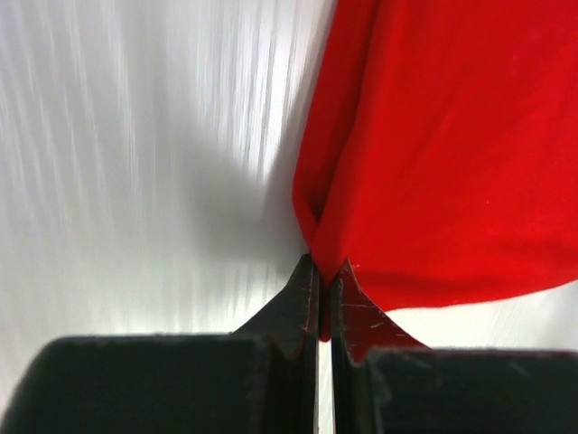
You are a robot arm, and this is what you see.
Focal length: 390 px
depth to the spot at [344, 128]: 13 cm
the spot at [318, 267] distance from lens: 13 cm
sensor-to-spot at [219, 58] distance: 10 cm
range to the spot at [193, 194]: 12 cm
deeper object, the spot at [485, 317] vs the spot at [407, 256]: the spot at [485, 317]
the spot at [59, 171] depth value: 10 cm
